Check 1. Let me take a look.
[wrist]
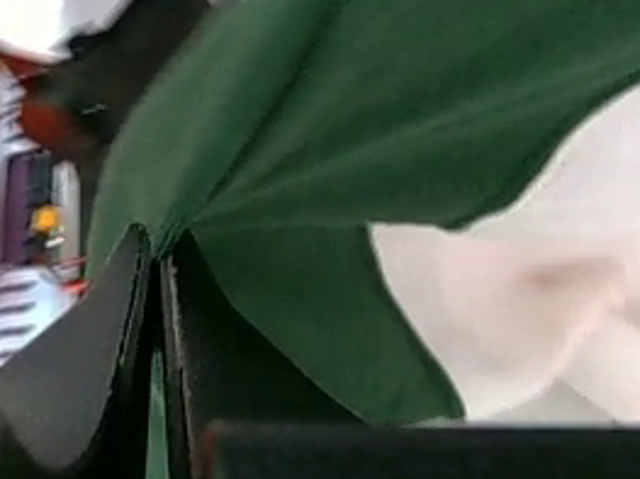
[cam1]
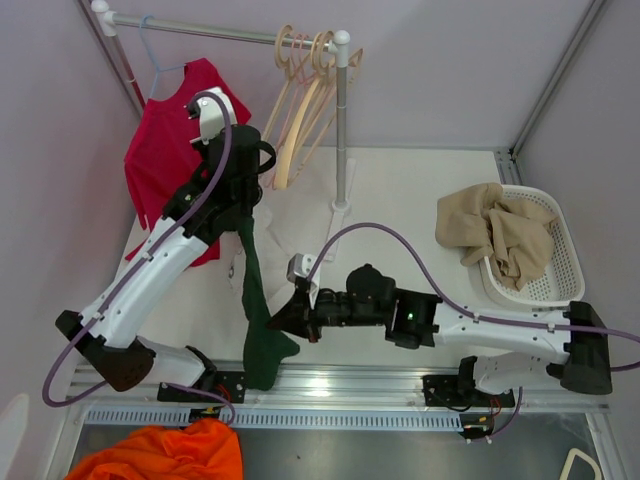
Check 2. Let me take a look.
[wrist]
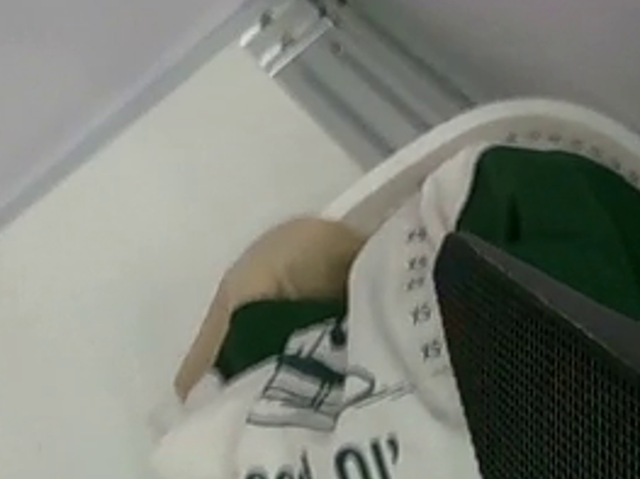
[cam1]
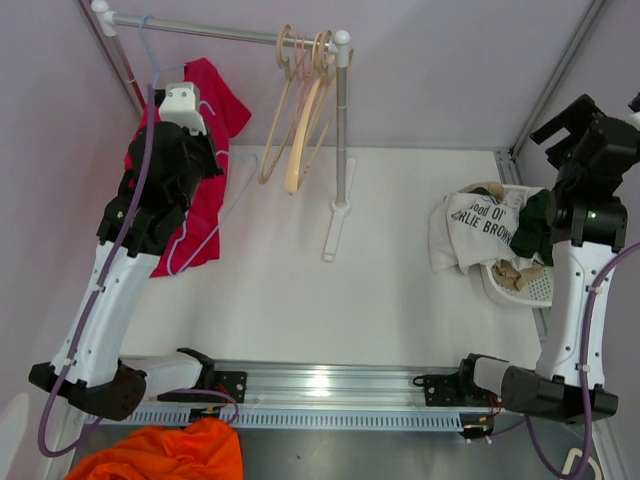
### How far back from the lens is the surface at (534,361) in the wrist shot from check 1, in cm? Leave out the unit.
38.7

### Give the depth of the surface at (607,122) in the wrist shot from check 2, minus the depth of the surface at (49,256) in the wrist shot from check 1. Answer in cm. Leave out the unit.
8.6

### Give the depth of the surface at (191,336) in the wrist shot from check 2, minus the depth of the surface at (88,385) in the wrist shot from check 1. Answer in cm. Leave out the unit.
54.8

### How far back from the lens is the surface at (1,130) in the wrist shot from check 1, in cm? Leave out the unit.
48.6

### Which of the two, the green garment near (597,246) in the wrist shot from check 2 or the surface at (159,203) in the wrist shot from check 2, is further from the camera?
surface at (159,203) in the wrist shot from check 2

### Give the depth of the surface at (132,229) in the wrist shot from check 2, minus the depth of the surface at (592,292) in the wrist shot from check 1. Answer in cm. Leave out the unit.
29.0

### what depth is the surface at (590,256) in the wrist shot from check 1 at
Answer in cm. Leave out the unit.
39.2

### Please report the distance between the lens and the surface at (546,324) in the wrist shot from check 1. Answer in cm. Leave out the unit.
38.9

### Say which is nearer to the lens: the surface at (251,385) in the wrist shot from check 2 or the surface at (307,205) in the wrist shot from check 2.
surface at (251,385) in the wrist shot from check 2

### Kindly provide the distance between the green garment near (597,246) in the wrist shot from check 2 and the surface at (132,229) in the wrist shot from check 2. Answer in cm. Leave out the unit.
36.9

